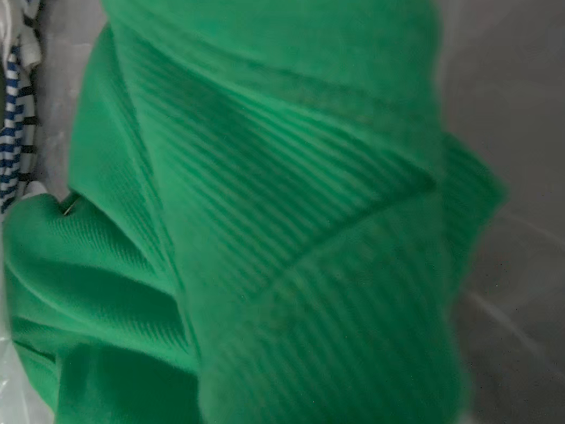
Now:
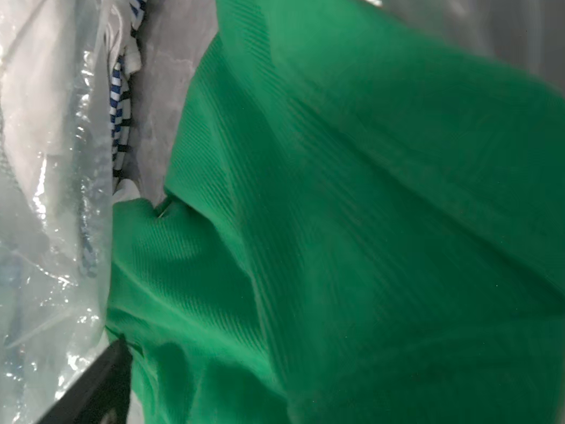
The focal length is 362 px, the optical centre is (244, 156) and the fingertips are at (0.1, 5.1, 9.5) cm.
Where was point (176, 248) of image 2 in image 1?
[81, 247]
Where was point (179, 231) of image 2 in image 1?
[84, 229]
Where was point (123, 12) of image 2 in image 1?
out of view
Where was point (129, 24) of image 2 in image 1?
[19, 10]
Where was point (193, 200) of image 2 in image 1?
[91, 193]
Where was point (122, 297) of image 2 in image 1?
[25, 307]
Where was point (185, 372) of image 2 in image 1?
[85, 373]
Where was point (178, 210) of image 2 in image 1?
[83, 206]
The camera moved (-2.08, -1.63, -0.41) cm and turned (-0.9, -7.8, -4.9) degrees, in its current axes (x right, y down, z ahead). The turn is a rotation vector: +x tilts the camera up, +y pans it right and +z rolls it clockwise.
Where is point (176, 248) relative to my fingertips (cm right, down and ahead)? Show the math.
In image 1: (81, 247)
Lens distortion: small
With the camera's turn undone = (81, 247) rotated by (0.9, 7.8, 4.9) degrees = (131, 225)
Shift in x = 131 - 176 = -45 px
Pixels from centre = 131 - 244 = -113 px
Depth = (focal length * move right - pixels from centre * move ahead) / shift = (362 * (-2.08) - (-113) * (-0.41)) / (-45) = (-752.96 - 46.33) / (-45) = -799.29 / (-45) = 17.8 cm
Right of the camera ≈ -3.4 cm
Down from the camera ≈ 4.3 cm
From the fingertips = (right, down, depth) - fingertips = (-3.4, 4.3, 17.8) - (0.1, 5.1, 9.5) = (-3.5, -0.8, 8.3) cm
Would closing now pinch that exact spot? no
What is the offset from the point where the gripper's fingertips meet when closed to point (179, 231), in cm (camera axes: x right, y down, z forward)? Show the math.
In image 1: (84, 229)
Lens distortion: small
With the camera's turn undone = (84, 229) rotated by (0.9, 7.8, 4.9) degrees = (135, 209)
Shift in x = 135 - 179 = -44 px
Pixels from centre = 135 - 244 = -109 px
Depth = (focal length * move right - pixels from centre * move ahead) / shift = (362 * (-2.08) - (-109) * (-0.41)) / (-44) = (-752.96 - 44.69) / (-44) = -797.65 / (-44) = 18.1 cm
Right of the camera ≈ -3.3 cm
Down from the camera ≈ 3.5 cm
From the fingertips = (right, down, depth) - fingertips = (-3.3, 3.5, 18.1) - (0.1, 5.1, 9.5) = (-3.4, -1.6, 8.6) cm
Would closing now pinch that exact spot? no
